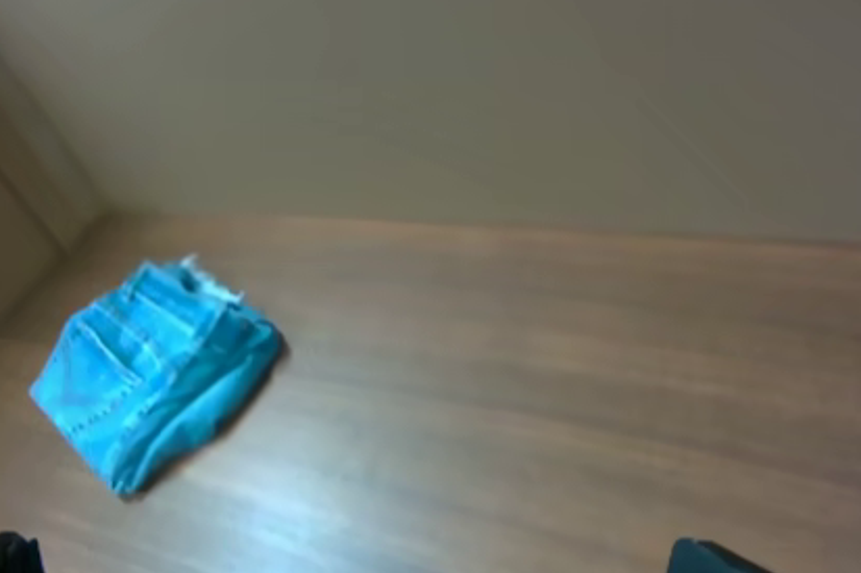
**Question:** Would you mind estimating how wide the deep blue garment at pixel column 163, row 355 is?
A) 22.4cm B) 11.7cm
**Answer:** A

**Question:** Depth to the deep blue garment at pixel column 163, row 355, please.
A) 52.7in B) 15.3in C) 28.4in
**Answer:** C

